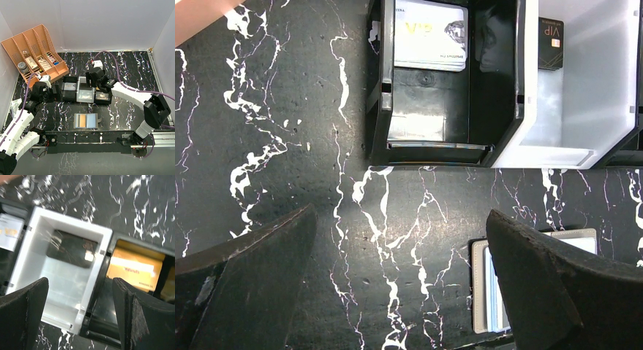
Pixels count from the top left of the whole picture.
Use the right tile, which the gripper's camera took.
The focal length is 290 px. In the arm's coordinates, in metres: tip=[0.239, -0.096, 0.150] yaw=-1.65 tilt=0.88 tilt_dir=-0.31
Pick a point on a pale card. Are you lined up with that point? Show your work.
Pale card: at (430, 34)
Going straight down, the gripper lands at: (364, 193)
Error right in the image ≈ 0.063 m
Error up in the image ≈ 0.157 m
Image right, in the arm's axes = (cos(yaw), sin(yaw)) = (cos(-1.65), sin(-1.65)) = (-0.079, -0.997)
Image up, in the arm's axes = (-sin(yaw), cos(yaw)) = (0.997, -0.079)
Move = error right * image right + error up * image up = 0.063 * (-0.079, -0.997) + 0.157 * (0.997, -0.079) = (0.152, -0.075) m
Target = tip + move = (0.239, -0.096) + (0.152, -0.075) = (0.391, -0.171) m
Distance to move = sqrt(0.152^2 + (-0.075)^2) = 0.169 m
Lined up (within 0.02 m)? 0.169 >= 0.02, so no
